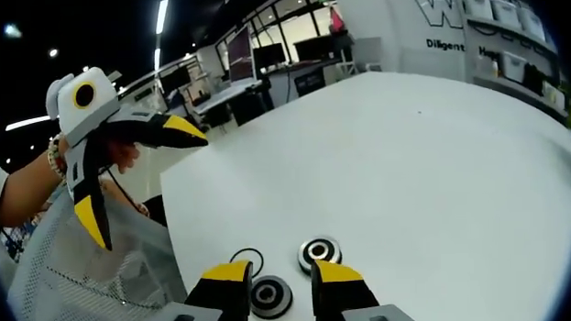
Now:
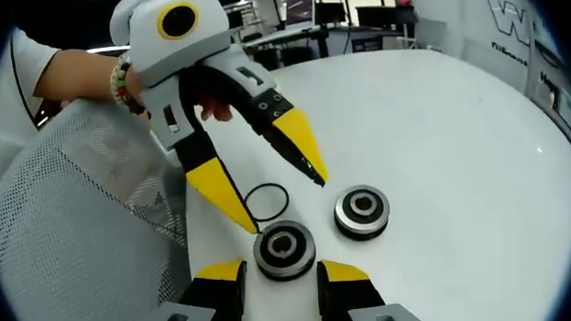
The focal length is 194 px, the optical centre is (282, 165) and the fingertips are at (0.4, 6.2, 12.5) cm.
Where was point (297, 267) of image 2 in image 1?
[281, 307]
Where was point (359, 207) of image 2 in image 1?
[315, 254]
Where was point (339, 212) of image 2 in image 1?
[302, 261]
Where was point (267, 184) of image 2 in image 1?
[244, 250]
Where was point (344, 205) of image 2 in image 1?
[304, 255]
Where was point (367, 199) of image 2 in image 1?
[320, 246]
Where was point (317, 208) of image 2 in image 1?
[285, 261]
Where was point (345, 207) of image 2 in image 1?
[305, 256]
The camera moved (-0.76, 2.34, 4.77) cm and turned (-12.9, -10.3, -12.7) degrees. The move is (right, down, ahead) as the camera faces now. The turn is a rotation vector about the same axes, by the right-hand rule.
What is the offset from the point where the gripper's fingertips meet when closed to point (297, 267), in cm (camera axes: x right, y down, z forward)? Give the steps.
Same point in image 1: (281, 307)
Lens distortion: too large to triangulate
Depth by eye ~ 10.8 cm
Right of the camera ~ 1.0 cm
Down from the camera ~ 6.3 cm
From the fingertips = (right, down, depth) - fingertips = (1.0, 6.3, 10.8) - (0.4, 6.2, 12.5) = (0.6, 0.1, -1.7) cm
Is that point where the fingertips would close? yes
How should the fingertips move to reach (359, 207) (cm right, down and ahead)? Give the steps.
Same point in image 1: (315, 254)
Lens distortion: too large to triangulate
Depth by eye ~ 13.1 cm
Right of the camera ~ 5.7 cm
Down from the camera ~ 3.1 cm
From the fingertips = (right, down, depth) - fingertips = (5.7, 3.1, 13.1) - (0.4, 6.2, 12.5) = (5.3, -3.1, 0.6) cm
Is that point where the fingertips would close? no
